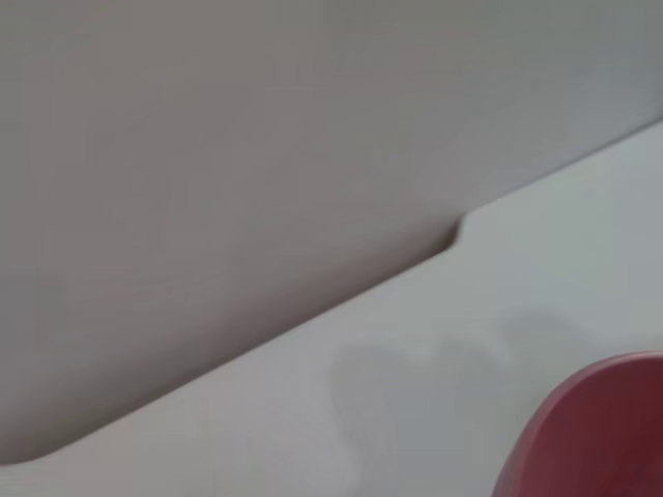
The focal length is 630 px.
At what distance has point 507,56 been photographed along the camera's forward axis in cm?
42.7

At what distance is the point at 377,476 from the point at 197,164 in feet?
0.581

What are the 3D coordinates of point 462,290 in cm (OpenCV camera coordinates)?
(9.6, 2.7, 43.8)

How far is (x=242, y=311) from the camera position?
1.270 feet

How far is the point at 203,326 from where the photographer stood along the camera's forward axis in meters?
0.370

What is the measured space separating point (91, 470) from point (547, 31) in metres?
0.395

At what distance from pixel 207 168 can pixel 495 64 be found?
224mm

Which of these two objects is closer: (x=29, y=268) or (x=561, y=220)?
(x=29, y=268)

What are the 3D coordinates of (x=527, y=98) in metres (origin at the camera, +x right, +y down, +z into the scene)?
(0.153, -0.115, 0.480)

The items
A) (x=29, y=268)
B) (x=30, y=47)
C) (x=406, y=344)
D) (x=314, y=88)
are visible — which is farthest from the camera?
(x=406, y=344)

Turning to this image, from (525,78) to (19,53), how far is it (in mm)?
353

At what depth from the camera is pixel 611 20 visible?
1.632 ft

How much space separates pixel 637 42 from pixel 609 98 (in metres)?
0.052

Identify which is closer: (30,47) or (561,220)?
(30,47)

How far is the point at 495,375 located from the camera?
37.8 cm

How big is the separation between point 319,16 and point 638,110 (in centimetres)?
47.7

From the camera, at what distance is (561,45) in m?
0.467

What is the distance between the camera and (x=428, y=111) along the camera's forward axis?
0.401 meters

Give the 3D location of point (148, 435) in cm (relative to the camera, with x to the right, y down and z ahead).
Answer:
(-8.9, 9.3, 32.0)

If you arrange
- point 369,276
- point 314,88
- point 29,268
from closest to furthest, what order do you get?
point 29,268 → point 314,88 → point 369,276

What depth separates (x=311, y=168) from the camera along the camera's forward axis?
14.02 inches

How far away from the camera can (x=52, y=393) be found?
1.046 feet
